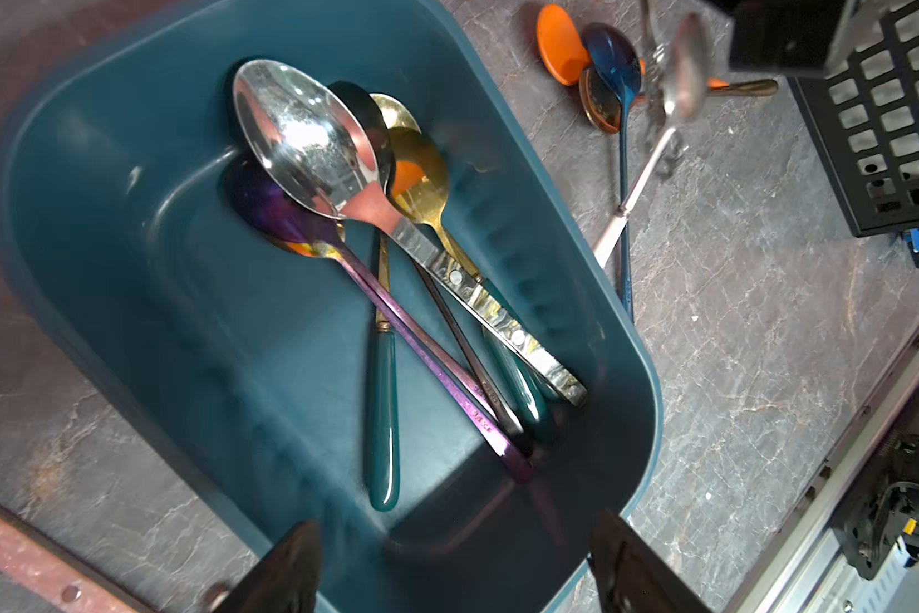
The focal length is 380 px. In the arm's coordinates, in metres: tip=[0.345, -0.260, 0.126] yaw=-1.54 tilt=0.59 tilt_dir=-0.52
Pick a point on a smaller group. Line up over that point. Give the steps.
Smaller group: at (613, 56)
Where the gripper would land: (393, 436)
Offset right in the picture ≈ 0.137 m
Offset up in the picture ≈ 0.210 m
Picture right, in the arm's axes = (cos(yaw), sin(yaw)) = (cos(-1.54), sin(-1.54)) = (0.031, -1.000)
Picture up, in the arm's axes = (-sin(yaw), cos(yaw)) = (1.000, 0.031)
Move = offset right × picture right + offset up × picture up = 0.137 × (0.031, -1.000) + 0.210 × (1.000, 0.031) = (0.214, -0.130) m
Target = tip + move = (0.345, -0.260) + (0.214, -0.130) = (0.559, -0.390) m
Distance to move = √(0.214² + (-0.130)²) = 0.250 m
Lined up before moving (within 0.02 m)? 0.250 ≥ 0.02, so no
